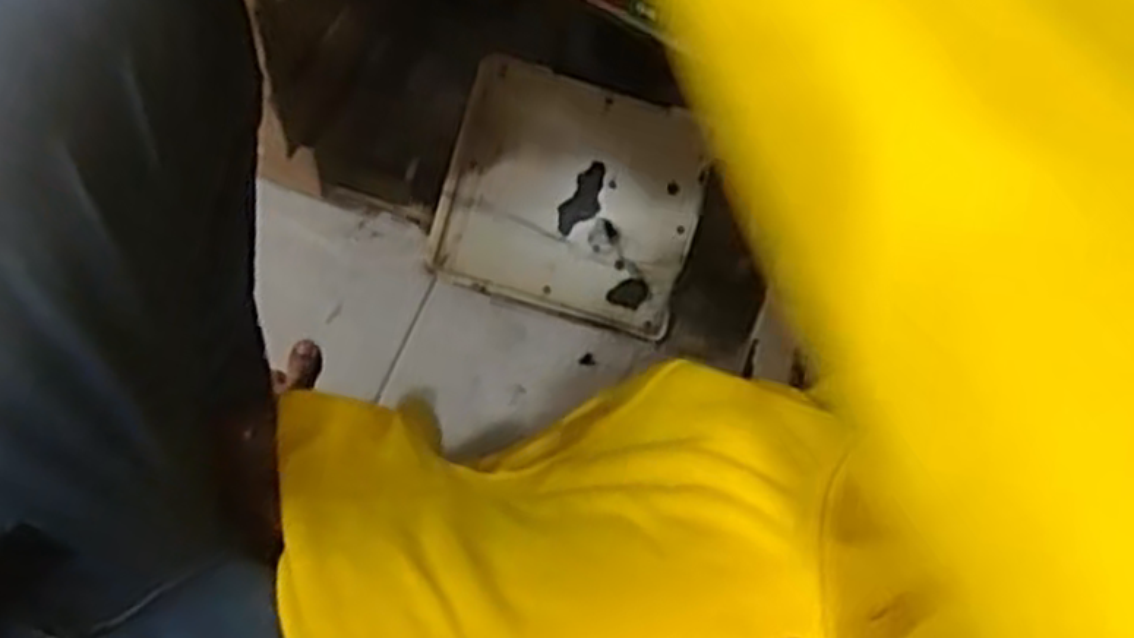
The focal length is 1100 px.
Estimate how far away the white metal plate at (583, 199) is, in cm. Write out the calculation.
Endpoints: (450, 161), (694, 235)
True size ≈ 25.7 cm
Size in the image = sqrt((694 - 450)^2 + (235 - 161)^2) = 255 px
Distance from the camera = focal length * true size / size in the image = 1100 * 25.7 / 255 = 110.9 cm
